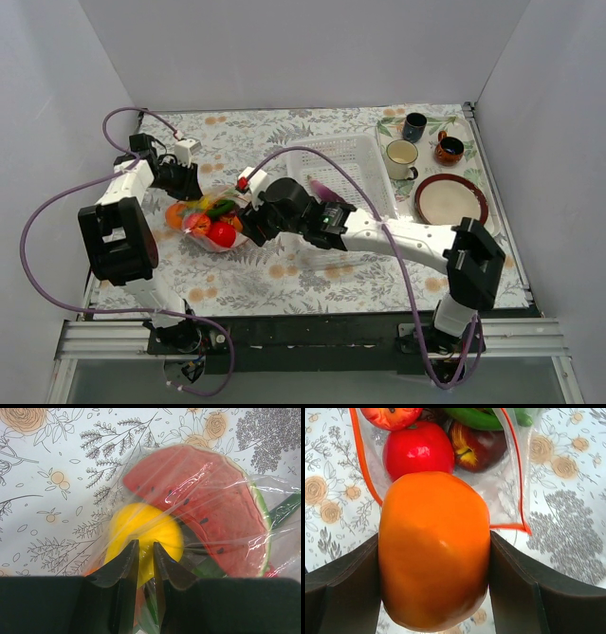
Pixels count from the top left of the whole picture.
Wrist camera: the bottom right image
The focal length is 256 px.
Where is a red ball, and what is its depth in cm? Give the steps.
Location: (418, 449)
Edge pixels: (383, 455), (450, 444)
Apparent size = sqrt((450 - 383)**2 + (455 - 444)**2) = 68 px
Physical size ~ 7.0 cm
Distance = focal length * physical size / apparent size = 256 * 7.0 / 68 = 26.4 cm
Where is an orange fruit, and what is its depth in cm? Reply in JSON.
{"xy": [433, 566], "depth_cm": 10.7}
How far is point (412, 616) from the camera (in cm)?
11.2
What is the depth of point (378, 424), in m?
0.239
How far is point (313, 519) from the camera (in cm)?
33.6
